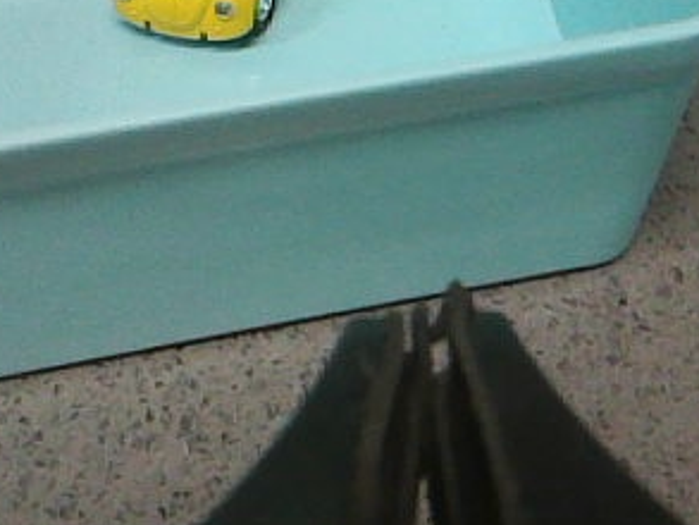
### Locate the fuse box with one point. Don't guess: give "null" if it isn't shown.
null

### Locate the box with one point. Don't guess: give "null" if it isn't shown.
206,235

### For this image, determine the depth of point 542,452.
roughly 9.1 cm

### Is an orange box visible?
nope

